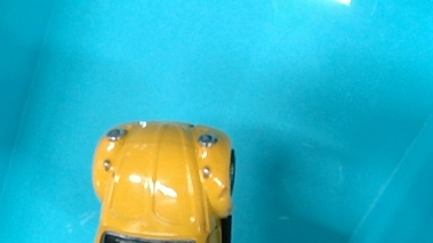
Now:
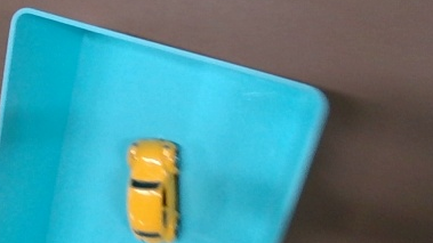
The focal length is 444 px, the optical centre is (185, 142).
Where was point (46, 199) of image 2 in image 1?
[1, 141]
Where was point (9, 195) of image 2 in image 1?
out of view
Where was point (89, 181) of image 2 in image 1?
[72, 126]
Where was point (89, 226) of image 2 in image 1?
[63, 194]
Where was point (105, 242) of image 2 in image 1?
[84, 222]
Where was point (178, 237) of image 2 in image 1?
hidden
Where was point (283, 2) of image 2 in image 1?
out of view
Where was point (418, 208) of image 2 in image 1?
out of view
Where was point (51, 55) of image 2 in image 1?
out of view
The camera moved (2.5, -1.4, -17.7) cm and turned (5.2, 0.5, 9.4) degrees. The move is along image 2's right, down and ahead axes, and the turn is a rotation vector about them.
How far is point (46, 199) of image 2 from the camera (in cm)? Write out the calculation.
Match in image 1: (1, 141)
Lens distortion: small
Without the rotation = (1, 141) rotated by (-5.2, -0.5, -9.4) degrees = (1, 212)
Shift in x = 1 − 46 = -45 px
Pixels from centre = 1 − 185 = -184 px
Depth = (focal length × move right − pixels from centre × move ahead) ÷ shift = (444 × 2.5 − (-184) × (-17.7)) ÷ (-45) = (1110 − 3256.8) ÷ (-45) = -2146.8 ÷ (-45) = 47.7 cm
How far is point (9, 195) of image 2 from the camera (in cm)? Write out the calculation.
Match in image 1: out of view, so can't triangulate
Estimated depth ≈ 40.6 cm
